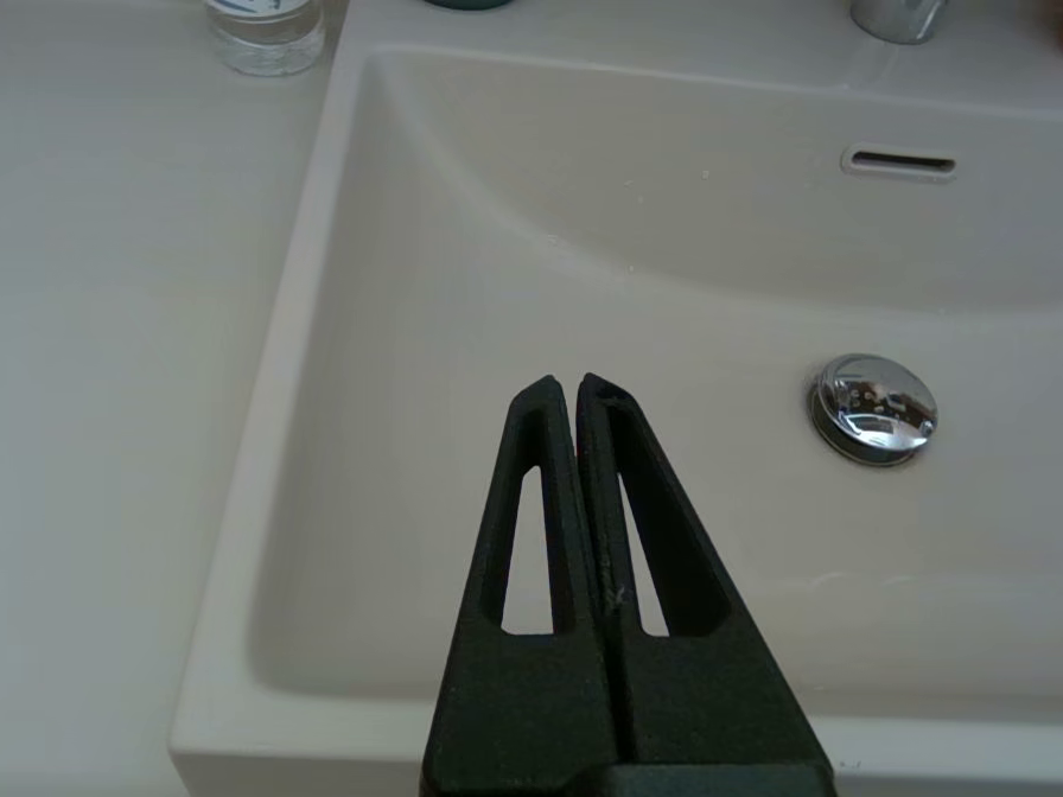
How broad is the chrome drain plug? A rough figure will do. Maybe 7 cm.
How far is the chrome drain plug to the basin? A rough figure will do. approx 13 cm
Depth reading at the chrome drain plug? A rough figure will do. The depth is 42 cm.
